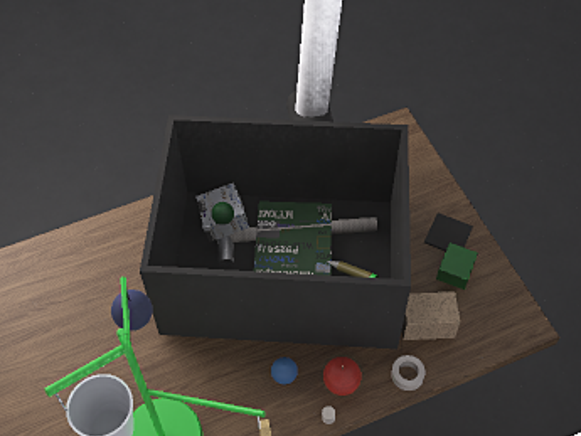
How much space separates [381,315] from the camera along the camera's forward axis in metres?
1.36

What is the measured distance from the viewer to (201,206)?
1537 mm

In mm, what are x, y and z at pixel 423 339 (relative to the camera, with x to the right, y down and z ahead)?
(221, 201, 1466)

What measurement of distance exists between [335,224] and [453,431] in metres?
0.73

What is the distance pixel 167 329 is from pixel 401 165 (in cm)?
47.2

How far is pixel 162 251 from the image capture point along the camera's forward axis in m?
1.41

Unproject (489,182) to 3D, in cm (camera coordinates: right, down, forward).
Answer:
(54.6, -9.9, 240.5)

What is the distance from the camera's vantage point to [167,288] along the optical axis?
1.33 metres

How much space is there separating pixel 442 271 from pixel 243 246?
352 millimetres

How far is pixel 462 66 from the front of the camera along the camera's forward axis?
8.649ft

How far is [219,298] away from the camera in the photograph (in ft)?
4.42

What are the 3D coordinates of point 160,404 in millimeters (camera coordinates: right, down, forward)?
(-207, 297, 1395)

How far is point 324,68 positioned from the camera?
139.1 centimetres

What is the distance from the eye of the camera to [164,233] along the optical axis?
1.41 metres

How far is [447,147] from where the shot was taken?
2472 millimetres
